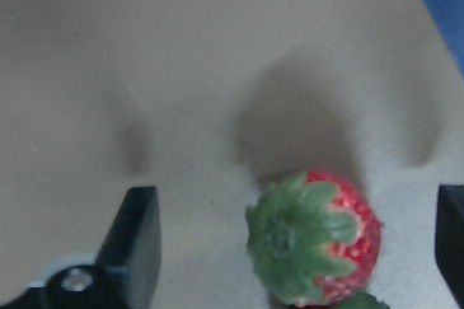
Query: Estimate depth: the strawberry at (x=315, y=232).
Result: About 131 mm.
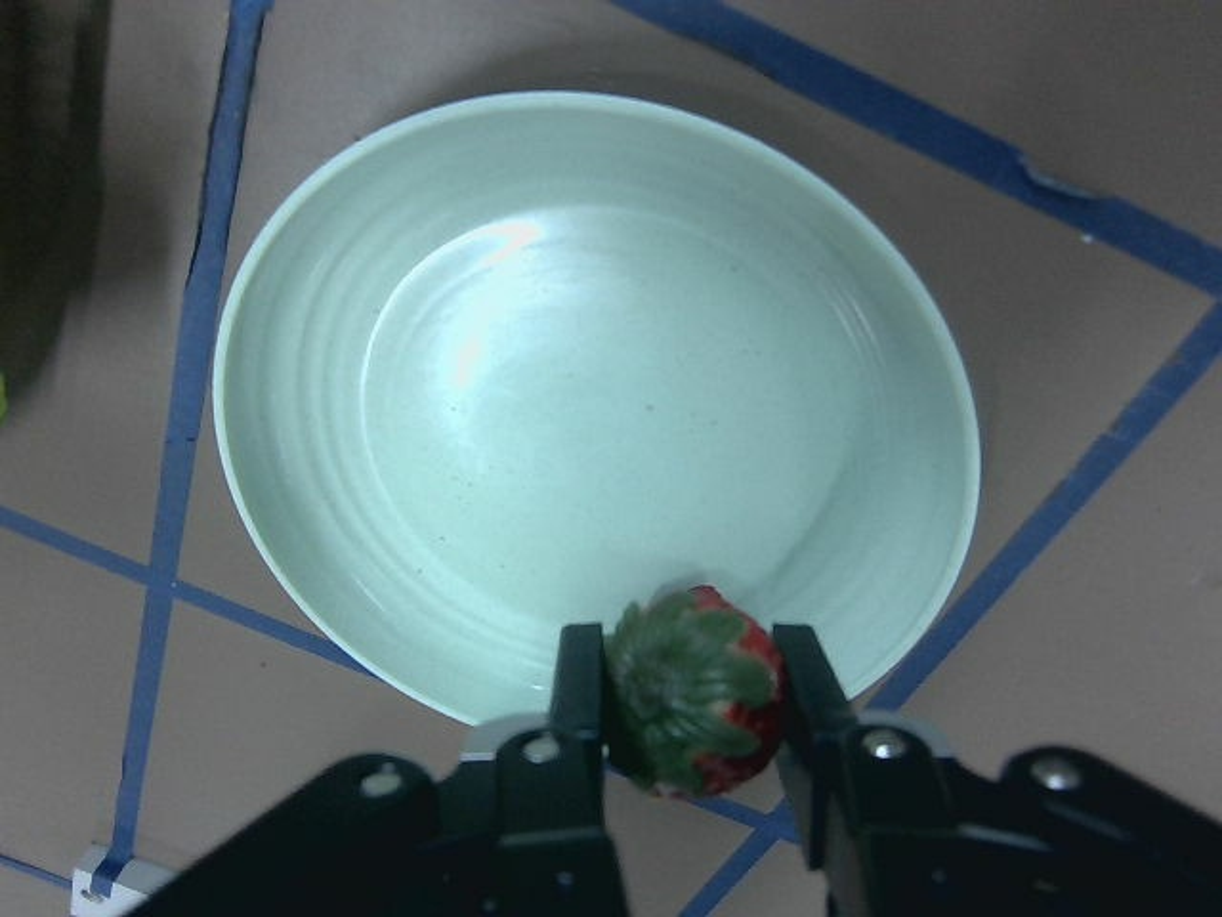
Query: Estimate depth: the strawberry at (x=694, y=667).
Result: About 126 mm.
